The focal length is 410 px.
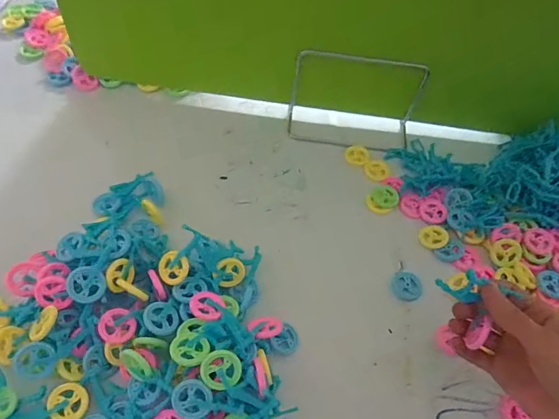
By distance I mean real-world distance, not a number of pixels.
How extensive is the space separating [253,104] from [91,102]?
0.656ft

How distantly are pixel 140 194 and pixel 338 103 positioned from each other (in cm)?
31.7

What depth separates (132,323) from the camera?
0.33 meters

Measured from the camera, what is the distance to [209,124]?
1.681 ft

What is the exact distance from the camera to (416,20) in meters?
0.71

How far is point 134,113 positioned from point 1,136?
0.488 feet

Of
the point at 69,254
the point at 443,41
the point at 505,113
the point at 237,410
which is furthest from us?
the point at 443,41

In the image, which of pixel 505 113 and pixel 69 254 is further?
pixel 505 113

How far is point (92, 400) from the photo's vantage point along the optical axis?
0.30 meters

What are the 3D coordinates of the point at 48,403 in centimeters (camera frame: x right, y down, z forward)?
(-17.8, 14.9, 29.3)

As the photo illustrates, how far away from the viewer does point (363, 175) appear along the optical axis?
0.49m

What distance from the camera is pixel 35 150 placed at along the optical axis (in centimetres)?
46.1

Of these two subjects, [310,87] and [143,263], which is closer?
[143,263]

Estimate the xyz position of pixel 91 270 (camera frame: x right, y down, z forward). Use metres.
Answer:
(-0.157, 0.052, 0.331)

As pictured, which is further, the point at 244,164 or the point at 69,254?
the point at 244,164

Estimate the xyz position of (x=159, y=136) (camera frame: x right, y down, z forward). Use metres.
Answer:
(-0.144, -0.084, 0.493)

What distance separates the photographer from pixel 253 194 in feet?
1.50

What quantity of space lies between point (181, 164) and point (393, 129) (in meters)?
0.28

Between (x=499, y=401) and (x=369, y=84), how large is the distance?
0.40 meters

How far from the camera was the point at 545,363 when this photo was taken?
275 mm

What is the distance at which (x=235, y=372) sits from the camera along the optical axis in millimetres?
291

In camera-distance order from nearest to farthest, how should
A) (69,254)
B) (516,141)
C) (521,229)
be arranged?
(69,254) → (521,229) → (516,141)

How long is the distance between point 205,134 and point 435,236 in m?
0.29
